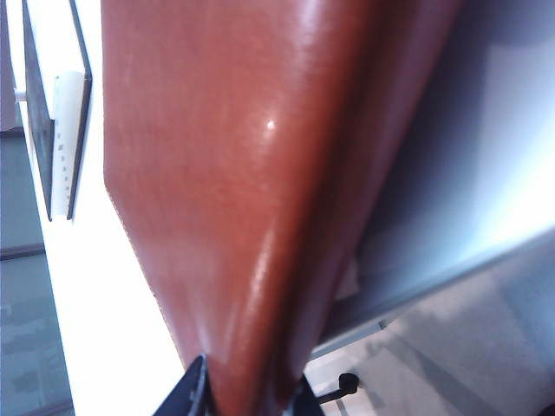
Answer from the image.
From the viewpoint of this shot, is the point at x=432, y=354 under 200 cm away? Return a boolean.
true
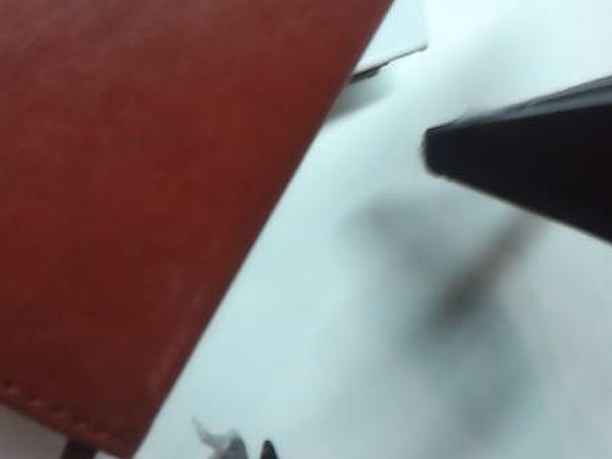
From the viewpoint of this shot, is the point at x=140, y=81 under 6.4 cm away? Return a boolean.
false
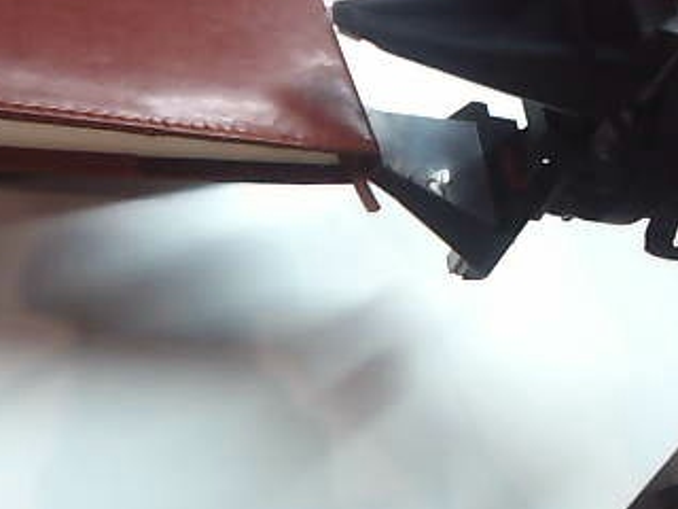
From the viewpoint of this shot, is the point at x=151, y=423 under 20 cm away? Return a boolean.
false
